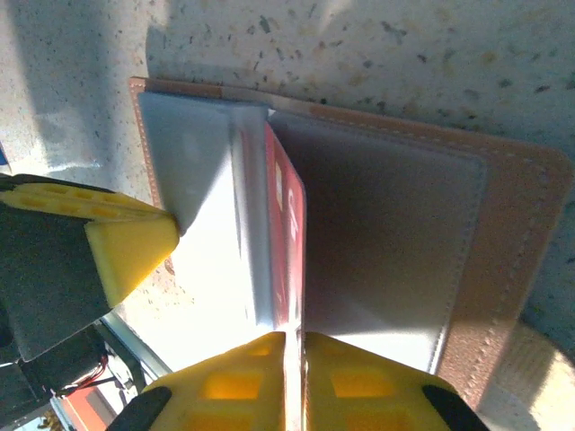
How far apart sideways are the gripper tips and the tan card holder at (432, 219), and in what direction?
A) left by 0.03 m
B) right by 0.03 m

B

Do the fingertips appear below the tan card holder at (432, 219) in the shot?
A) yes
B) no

A

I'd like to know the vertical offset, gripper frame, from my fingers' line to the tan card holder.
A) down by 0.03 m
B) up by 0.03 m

B

